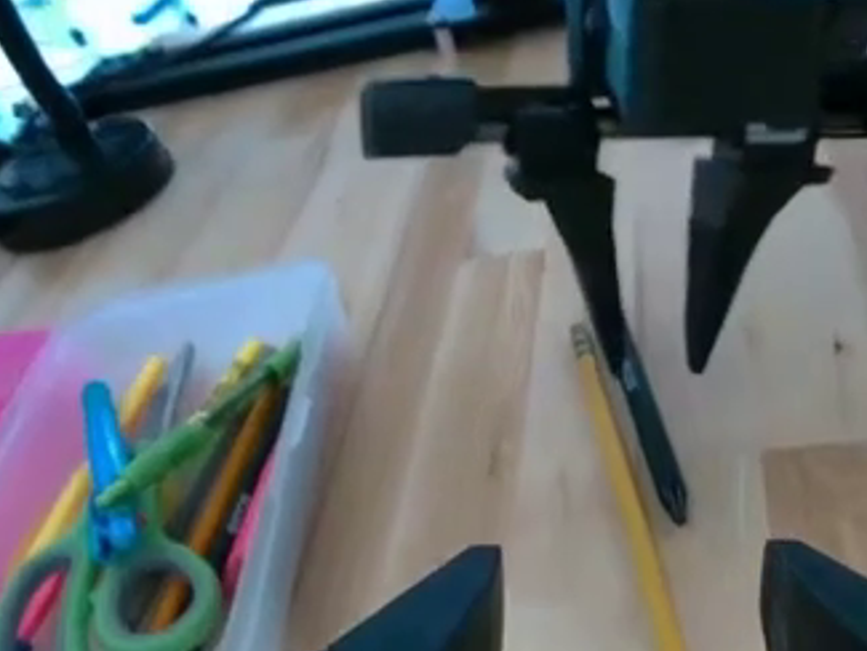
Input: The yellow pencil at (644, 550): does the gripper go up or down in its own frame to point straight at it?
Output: In gripper coordinates, pointing straight at the yellow pencil at (644, 550) requires the gripper to move down.
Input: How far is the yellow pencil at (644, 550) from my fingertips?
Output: The yellow pencil at (644, 550) sits 17.2 centimetres from the gripper's fingertips.
